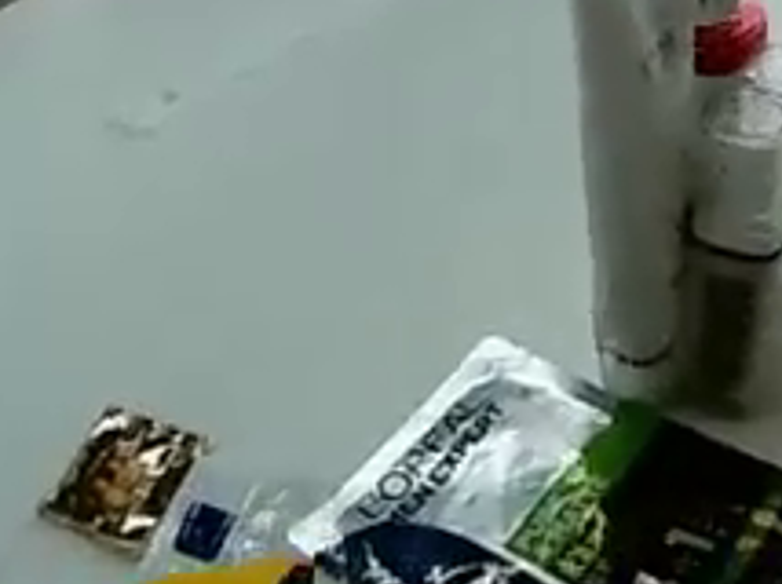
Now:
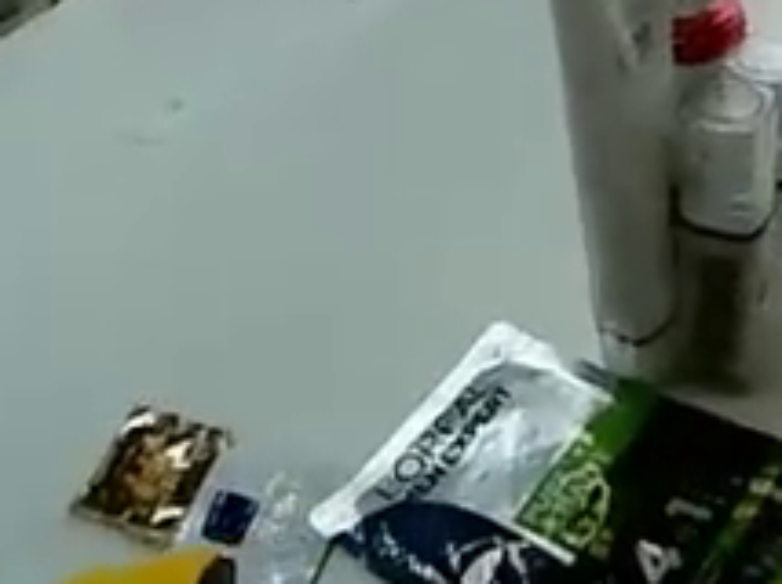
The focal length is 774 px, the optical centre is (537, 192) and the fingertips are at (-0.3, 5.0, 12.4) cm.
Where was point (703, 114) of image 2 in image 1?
[721, 128]
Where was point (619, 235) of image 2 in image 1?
[628, 250]
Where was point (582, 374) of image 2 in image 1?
[579, 393]
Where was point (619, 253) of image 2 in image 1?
[627, 269]
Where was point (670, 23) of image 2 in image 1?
[692, 31]
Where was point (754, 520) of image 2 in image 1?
[757, 552]
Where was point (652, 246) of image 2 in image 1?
[661, 263]
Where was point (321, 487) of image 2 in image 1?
[301, 502]
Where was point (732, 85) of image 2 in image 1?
[752, 98]
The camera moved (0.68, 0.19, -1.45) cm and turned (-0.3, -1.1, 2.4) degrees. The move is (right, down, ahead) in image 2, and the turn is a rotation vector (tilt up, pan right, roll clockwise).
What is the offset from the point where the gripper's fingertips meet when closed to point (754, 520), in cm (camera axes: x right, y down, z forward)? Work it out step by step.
Match in image 1: (757, 552)
Lens distortion: too large to triangulate
Estimated depth ≈ 23.6 cm
Right of the camera ≈ 7.3 cm
Down from the camera ≈ 11.0 cm
Offset = (right, down, depth) - fingertips = (7.3, 11.0, 23.6) - (-0.3, 5.0, 12.4) = (7.6, 6.0, 11.2) cm
Would closing now pinch that exact spot? no
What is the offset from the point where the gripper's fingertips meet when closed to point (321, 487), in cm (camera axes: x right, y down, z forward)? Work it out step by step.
Match in image 1: (301, 502)
Lens distortion: too large to triangulate
Estimated depth ≈ 27.4 cm
Right of the camera ≈ -8.3 cm
Down from the camera ≈ 11.4 cm
Offset = (right, down, depth) - fingertips = (-8.3, 11.4, 27.4) - (-0.3, 5.0, 12.4) = (-8.0, 6.4, 15.0) cm
Would closing now pinch that exact spot? no
